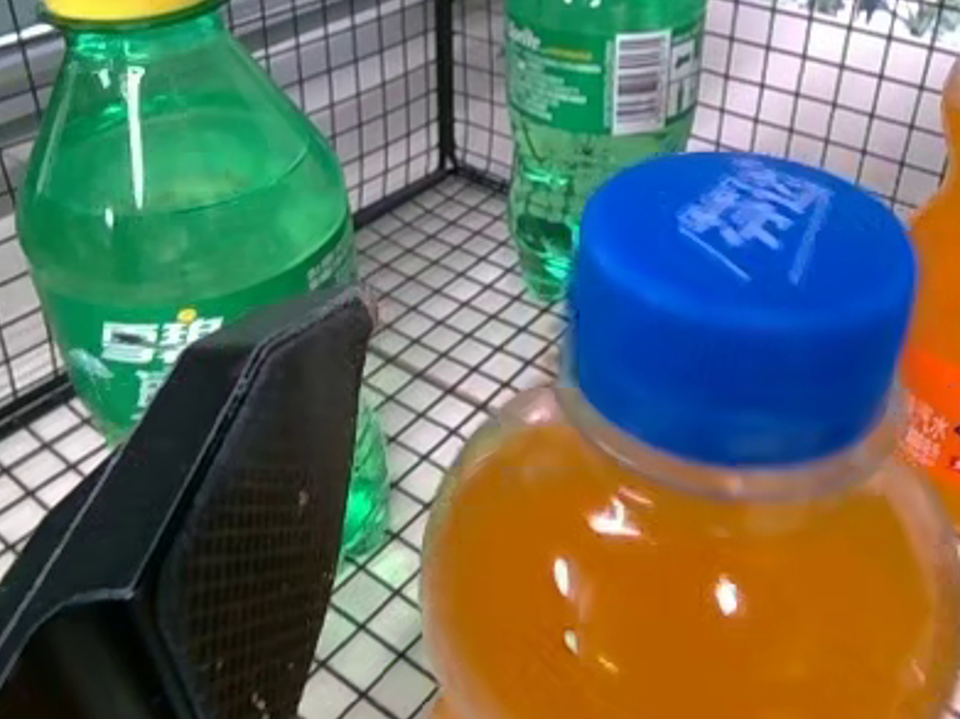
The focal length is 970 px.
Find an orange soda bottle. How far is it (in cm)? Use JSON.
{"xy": [705, 541], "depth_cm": 8.6}
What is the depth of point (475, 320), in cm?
32.5
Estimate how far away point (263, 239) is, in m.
0.178
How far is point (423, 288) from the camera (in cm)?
34.0
